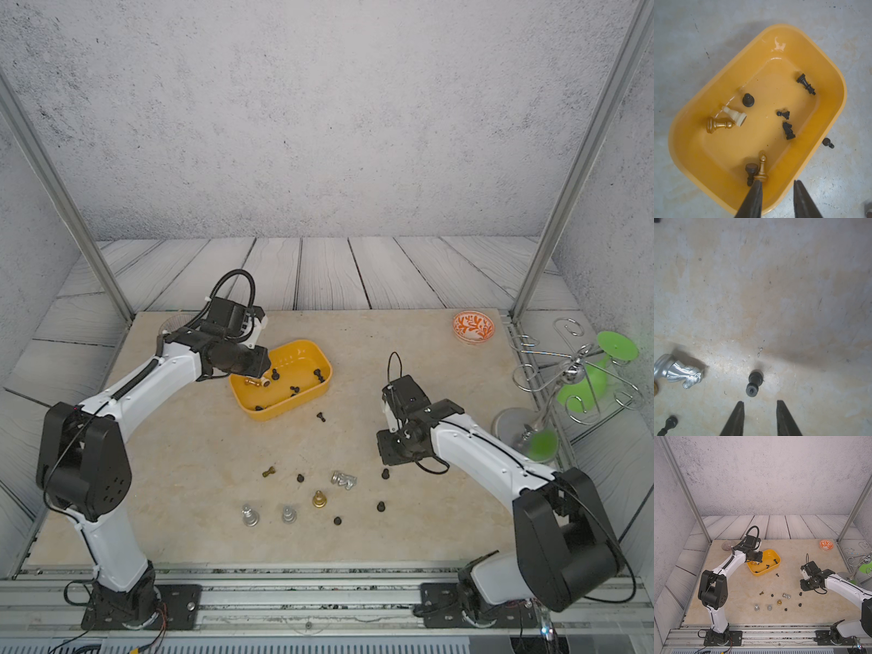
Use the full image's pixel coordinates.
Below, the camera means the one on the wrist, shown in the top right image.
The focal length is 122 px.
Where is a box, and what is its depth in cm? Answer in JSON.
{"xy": [829, 79], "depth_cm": 21.0}
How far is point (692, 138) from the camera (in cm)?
18.0
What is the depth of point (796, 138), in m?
0.228
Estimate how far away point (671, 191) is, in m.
0.188
